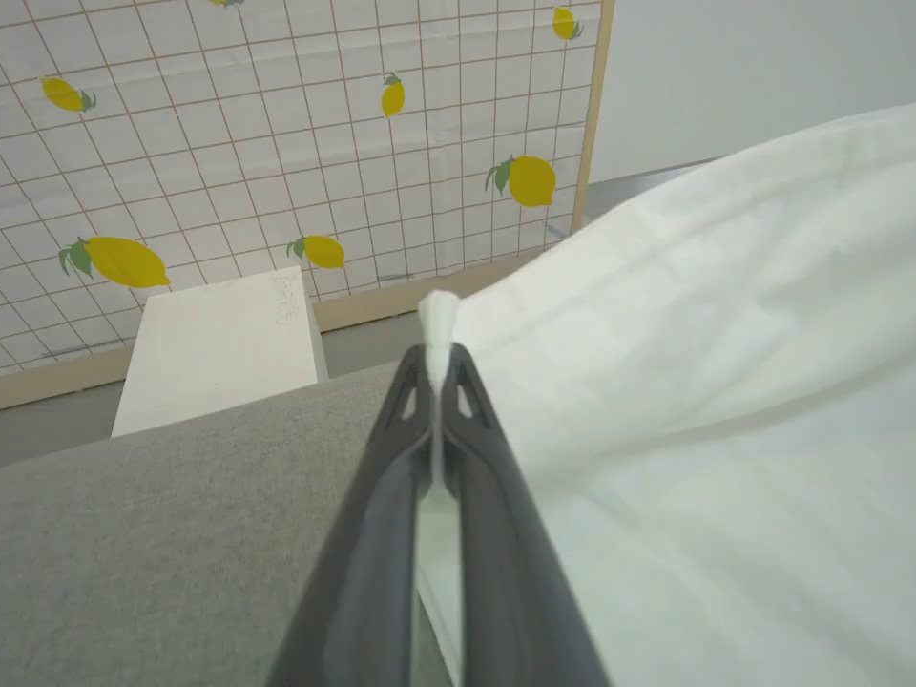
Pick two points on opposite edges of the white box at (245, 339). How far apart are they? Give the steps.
True size ≈ 23.4 cm
Edge pixels: (129, 367), (315, 323)
Size in the image = √((315 − 129)² + (367 − 323)²) = 191 px
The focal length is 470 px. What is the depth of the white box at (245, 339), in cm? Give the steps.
Distance from the camera = focal length × true size ÷ size in the image = 470 × 23.4 ÷ 191 = 57.6 cm
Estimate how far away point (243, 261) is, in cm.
69.0
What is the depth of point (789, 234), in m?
0.16
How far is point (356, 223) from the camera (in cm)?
70.0
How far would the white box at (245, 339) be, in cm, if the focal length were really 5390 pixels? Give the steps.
Distance from the camera = focal length × true size ÷ size in the image = 5390 × 23.4 ÷ 191 = 660.3 cm
